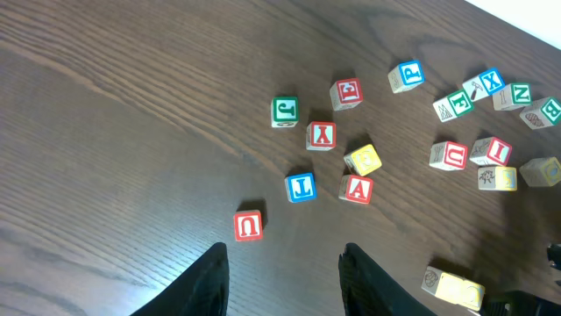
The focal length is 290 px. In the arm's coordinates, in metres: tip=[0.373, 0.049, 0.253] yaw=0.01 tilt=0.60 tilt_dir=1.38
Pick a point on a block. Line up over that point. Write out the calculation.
Block: pixel (322, 130)
Spot straight below the gripper: (254, 213)
Gap right in the picture ≈ 0.078 m
Gap up in the picture ≈ 0.099 m
Picture right, in the arm's axes = (cos(yaw), sin(yaw)) = (cos(0.01), sin(0.01)) = (1.000, 0.010)
Picture up, in the arm's axes = (-sin(yaw), cos(yaw)) = (-0.010, 1.000)
Move = gap right × picture right + gap up × picture up = 0.078 × (1.000, 0.010) + 0.099 × (-0.010, 1.000) = (0.077, 0.100) m
Target = tip + move = (0.373, 0.049) + (0.077, 0.100) = (0.450, 0.149) m
Distance to move = √(0.077² + 0.100²) = 0.126 m
Lined up before moving (within 0.02 m)? 0.126 ≥ 0.02, so no
